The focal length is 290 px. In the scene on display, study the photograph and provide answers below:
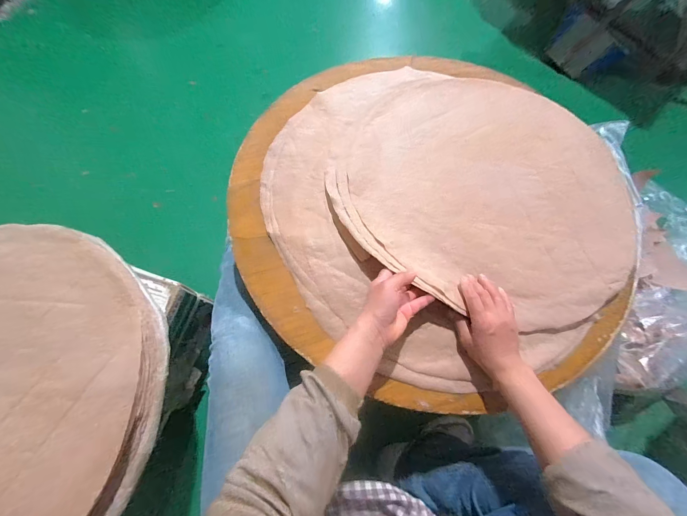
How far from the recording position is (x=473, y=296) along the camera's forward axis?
0.44m

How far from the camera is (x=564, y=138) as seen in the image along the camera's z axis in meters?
0.60

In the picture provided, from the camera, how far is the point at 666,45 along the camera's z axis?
1.12 m

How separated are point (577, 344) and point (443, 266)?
260 millimetres

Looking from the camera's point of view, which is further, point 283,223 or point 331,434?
point 283,223

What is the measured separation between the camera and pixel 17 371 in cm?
42.9

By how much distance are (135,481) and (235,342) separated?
0.24 meters

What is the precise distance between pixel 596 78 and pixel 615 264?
0.95m

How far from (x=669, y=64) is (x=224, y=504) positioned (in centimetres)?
186.3

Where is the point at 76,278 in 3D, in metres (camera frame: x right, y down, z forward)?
(-0.450, 0.034, 0.497)

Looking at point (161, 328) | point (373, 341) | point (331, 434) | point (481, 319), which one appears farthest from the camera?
point (161, 328)

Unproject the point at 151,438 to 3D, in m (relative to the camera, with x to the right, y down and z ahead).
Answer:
(-0.289, 0.271, 0.442)

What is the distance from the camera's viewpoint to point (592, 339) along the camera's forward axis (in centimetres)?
48.9

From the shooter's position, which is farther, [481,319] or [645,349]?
[645,349]

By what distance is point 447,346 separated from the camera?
18.16 inches

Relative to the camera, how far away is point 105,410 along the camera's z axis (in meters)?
0.41

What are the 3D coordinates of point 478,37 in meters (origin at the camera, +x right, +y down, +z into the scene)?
(0.567, -0.925, 1.236)

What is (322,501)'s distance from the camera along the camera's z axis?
284 millimetres

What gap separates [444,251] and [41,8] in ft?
5.84

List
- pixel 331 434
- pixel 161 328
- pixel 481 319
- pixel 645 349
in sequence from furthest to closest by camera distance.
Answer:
1. pixel 645 349
2. pixel 161 328
3. pixel 481 319
4. pixel 331 434

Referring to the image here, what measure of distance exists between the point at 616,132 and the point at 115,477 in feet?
3.58

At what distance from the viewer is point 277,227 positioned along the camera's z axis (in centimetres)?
51.7

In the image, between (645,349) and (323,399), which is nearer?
(323,399)
